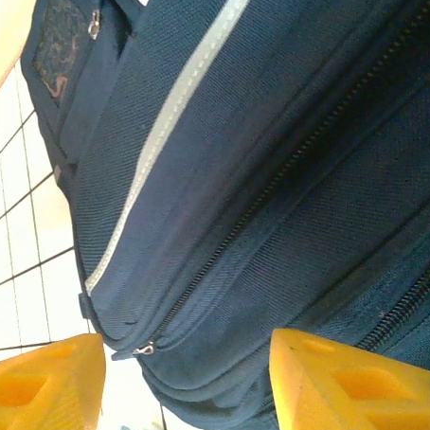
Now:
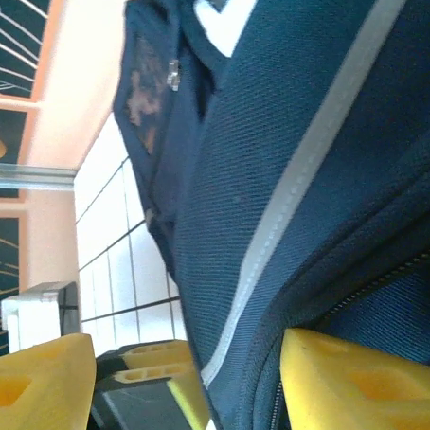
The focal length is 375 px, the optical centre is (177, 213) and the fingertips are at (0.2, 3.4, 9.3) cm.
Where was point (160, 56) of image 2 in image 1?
[79, 7]
